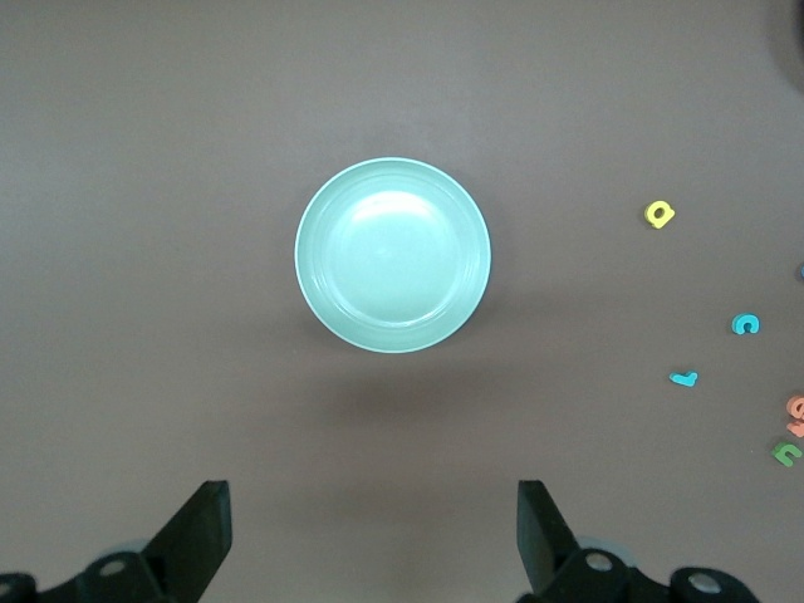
In the robot's wrist image, does the tool tip move up or down to aim at the green plate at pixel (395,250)?
up
